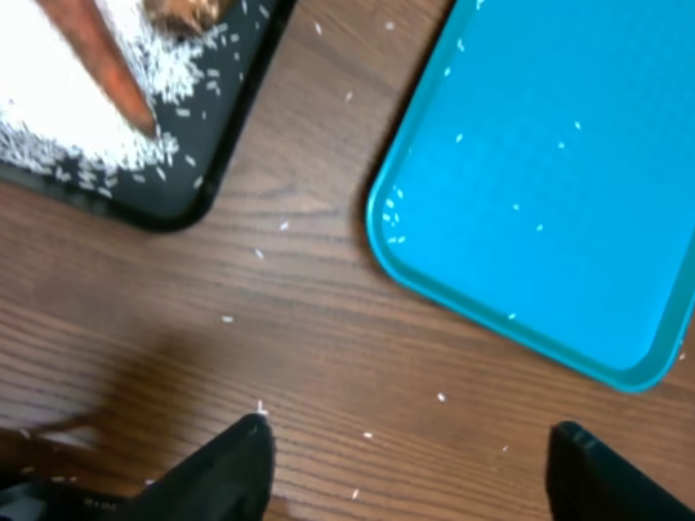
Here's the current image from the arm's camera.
Is the teal tray at x=555, y=188 located on the left relative to the gripper in this image? No.
fingertips to the teal tray at x=555, y=188, forward component along the gripper's axis only in metres? About 0.300 metres, forward only.
